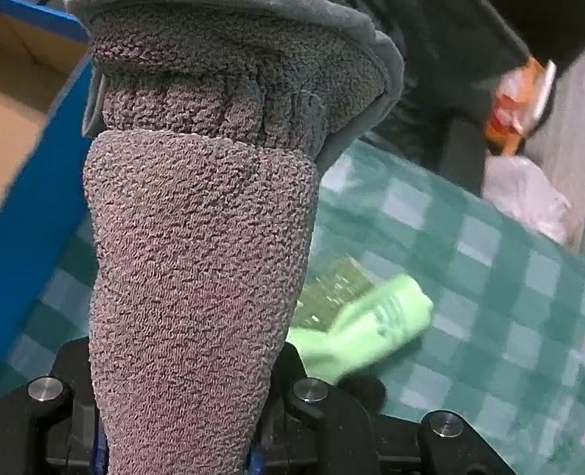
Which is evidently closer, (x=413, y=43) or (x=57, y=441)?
(x=57, y=441)

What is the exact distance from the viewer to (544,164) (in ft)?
3.072

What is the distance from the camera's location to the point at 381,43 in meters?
0.081

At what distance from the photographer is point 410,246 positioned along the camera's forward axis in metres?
0.340

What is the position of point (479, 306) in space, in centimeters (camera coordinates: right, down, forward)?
(14.9, 5.6, 33.5)

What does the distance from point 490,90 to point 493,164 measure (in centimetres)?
32.2

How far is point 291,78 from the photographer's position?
0.247 ft

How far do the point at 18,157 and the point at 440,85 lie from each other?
0.413 meters

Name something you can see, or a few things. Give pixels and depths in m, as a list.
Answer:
- brown fleece mitten (197, 243): 0.071 m

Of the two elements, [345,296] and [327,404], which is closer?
[327,404]

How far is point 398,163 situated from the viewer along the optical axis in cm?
35.6

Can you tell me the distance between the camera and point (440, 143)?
464mm

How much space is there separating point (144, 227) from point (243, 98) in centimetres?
2.7

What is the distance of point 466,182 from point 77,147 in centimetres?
34.8

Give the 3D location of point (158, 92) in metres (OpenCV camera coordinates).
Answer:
(-0.022, -0.025, 0.072)

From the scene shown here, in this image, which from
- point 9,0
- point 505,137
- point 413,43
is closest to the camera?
point 9,0

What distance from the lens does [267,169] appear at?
7.4 centimetres

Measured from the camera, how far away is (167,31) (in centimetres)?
6.7
